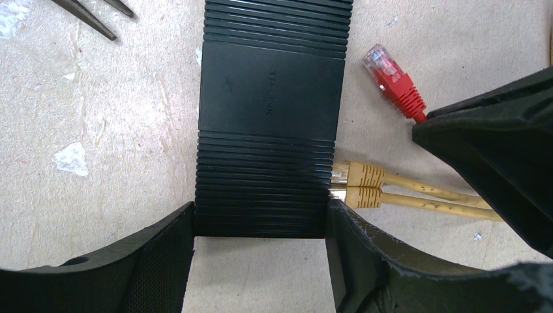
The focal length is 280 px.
Seen from the wrist camera, the red plug at pixel (394, 81) is offset from the fingertips by 6.7 cm right.
Along the tool axis, the red plug at pixel (394, 81) sits beyond the tool tip by 4.6 cm.
